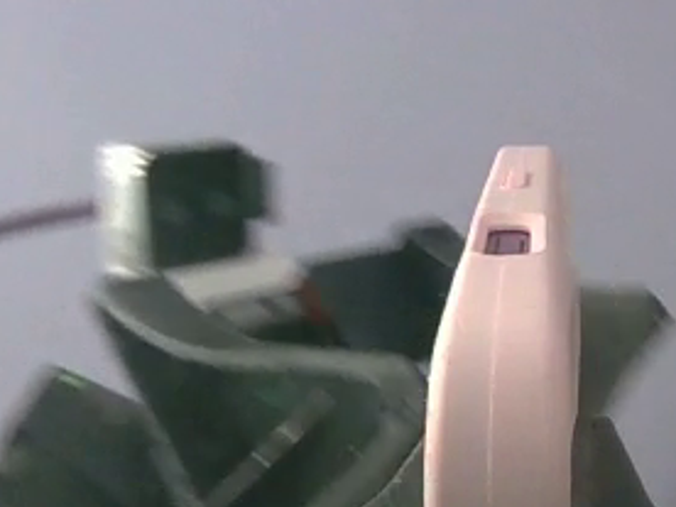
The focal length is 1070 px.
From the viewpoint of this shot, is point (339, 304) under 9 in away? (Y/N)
N.
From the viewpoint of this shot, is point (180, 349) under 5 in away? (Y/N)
N.
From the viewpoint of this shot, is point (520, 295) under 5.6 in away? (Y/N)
Y.
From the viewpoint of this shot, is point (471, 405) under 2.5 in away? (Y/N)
N.
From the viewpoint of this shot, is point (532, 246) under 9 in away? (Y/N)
Y.
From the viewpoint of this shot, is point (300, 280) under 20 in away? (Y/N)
Y.
